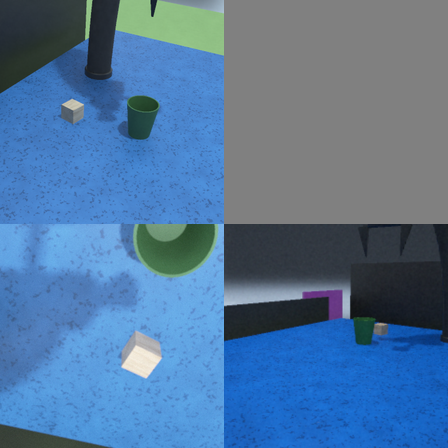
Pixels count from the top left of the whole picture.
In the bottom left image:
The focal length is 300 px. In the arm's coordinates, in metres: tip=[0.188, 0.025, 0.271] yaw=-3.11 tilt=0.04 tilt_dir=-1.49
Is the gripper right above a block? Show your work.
Block: at (141, 354)
Where the gripper would land: (119, 224)
Offset right in the picture ≈ 0.035 m
Offset up in the picture ≈ -0.155 m
Picture right, in the arm's axes = (cos(yaw), sin(yaw)) = (cos(-3.11), sin(-3.11)) = (-1.000, -0.032)
Picture up, in the arm's axes = (-sin(yaw), cos(yaw)) = (0.032, -1.000)
Move = offset right × picture right + offset up × picture up = 0.035 × (-1.000, -0.032) + (-0.155) × (0.032, -1.000) = (-0.040, 0.154) m
New position = tip + move = (0.188, 0.025) + (-0.040, 0.154) = (0.148, 0.179) m
Length of the move = √((-0.040)² + 0.154²) = 0.159 m
Lined up (within 0.02 m)? 0.159 ≥ 0.02, so no
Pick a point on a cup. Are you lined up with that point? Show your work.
Cup: at (175, 233)
Where the gripper would land: (119, 224)
Offset right in the picture ≈ 0.067 m
Offset up in the picture ≈ -0.006 m
Picture right, in the arm's axes = (cos(yaw), sin(yaw)) = (cos(-3.11), sin(-3.11)) = (-1.000, -0.032)
Picture up, in the arm's axes = (-sin(yaw), cos(yaw)) = (0.032, -1.000)
Move = offset right × picture right + offset up × picture up = 0.067 × (-1.000, -0.032) + (-0.006) × (0.032, -1.000) = (-0.067, 0.004) m
New position = tip + move = (0.188, 0.025) + (-0.067, 0.004) = (0.121, 0.029) m
Length of the move = √((-0.067)² + 0.004²) = 0.067 m
Lined up (within 0.02 m)? 0.067 ≥ 0.02, so no
